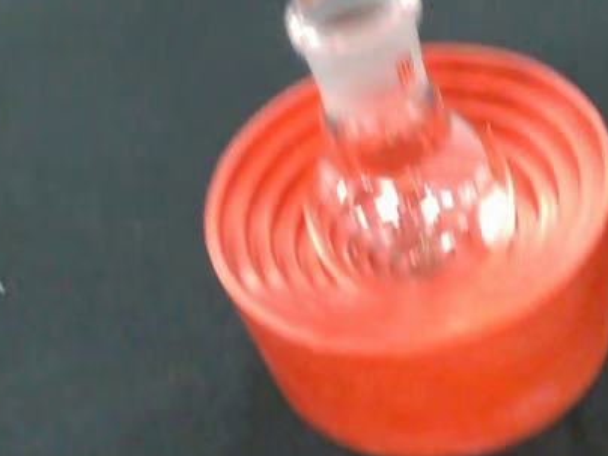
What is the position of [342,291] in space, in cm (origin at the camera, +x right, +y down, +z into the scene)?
(0.9, 1.4, 20.9)

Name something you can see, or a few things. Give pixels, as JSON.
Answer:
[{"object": "small clear round-bottom flask", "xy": [392, 155]}, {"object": "red ribbed ring stand", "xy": [434, 349]}]

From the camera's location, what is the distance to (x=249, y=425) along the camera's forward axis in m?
0.237

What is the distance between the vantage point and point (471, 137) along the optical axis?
0.206m

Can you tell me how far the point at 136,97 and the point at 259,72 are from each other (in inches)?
1.85

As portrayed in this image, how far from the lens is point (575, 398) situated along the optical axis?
217 millimetres

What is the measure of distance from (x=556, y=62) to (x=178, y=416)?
16.2 cm

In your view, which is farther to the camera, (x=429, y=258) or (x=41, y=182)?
(x=41, y=182)

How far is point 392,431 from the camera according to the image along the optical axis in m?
0.208

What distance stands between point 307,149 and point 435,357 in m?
0.071

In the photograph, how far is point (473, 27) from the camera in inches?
12.42

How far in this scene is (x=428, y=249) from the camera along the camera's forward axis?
0.199 m

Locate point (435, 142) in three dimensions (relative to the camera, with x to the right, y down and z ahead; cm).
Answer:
(2.8, -1.8, 19.7)

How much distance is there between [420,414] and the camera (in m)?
0.201

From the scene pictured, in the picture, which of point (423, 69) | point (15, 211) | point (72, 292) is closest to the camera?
point (423, 69)

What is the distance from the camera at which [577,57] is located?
294 millimetres

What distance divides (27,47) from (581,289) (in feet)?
0.870

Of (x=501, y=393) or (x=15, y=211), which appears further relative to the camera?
(x=15, y=211)
